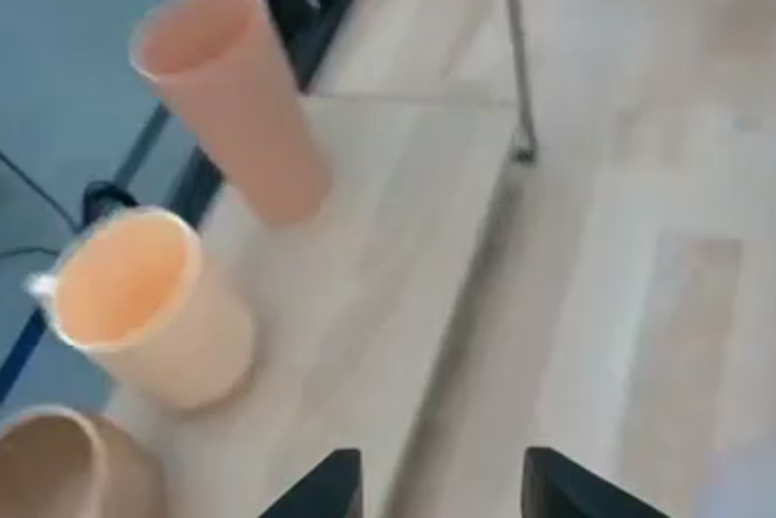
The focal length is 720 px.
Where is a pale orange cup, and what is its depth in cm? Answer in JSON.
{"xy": [140, 295], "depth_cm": 39.1}
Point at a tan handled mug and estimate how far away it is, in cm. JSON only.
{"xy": [56, 510], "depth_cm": 39.6}
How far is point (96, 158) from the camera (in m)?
2.074
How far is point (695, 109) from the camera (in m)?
0.479
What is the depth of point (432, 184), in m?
0.450
